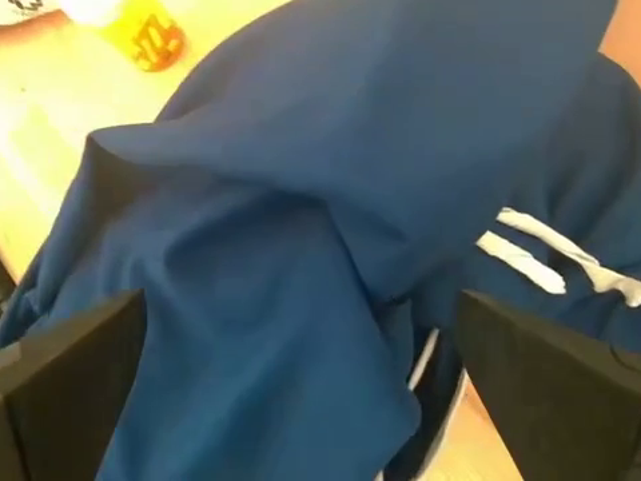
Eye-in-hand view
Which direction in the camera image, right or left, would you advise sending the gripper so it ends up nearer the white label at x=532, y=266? right
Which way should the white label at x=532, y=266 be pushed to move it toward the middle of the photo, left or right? left
